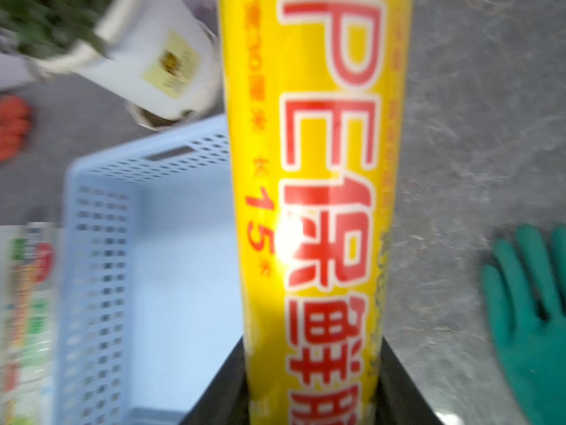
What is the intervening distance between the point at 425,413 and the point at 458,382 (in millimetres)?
224

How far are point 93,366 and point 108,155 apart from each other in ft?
0.754

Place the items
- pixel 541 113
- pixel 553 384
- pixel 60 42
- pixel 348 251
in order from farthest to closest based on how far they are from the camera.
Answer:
pixel 60 42 → pixel 541 113 → pixel 553 384 → pixel 348 251

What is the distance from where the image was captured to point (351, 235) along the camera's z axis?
0.053 meters

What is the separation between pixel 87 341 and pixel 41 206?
300 mm

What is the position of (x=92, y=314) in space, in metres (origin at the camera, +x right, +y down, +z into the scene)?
(-0.225, 0.113, 0.319)

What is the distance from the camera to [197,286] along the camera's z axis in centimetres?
32.7

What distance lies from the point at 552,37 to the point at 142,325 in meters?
0.567

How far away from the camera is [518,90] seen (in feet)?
0.719

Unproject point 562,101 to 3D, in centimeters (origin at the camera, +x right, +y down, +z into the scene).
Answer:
(26.8, -9.9, 20.5)

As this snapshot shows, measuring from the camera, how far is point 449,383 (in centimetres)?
21.2

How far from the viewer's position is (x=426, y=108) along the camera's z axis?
0.818 feet

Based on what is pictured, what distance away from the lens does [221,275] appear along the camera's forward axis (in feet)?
1.033

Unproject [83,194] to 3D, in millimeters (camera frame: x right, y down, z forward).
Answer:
(-244, -21, 330)

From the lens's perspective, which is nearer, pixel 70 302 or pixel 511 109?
pixel 511 109

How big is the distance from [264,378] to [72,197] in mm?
360

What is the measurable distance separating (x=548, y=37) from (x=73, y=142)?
0.685 m

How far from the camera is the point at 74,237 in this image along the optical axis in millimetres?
316

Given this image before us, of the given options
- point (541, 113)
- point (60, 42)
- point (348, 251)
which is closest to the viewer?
point (348, 251)

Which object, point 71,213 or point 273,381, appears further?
point 71,213

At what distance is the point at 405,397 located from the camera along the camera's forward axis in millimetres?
60

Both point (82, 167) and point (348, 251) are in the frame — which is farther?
point (82, 167)

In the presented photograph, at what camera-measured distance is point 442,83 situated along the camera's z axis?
0.247 metres
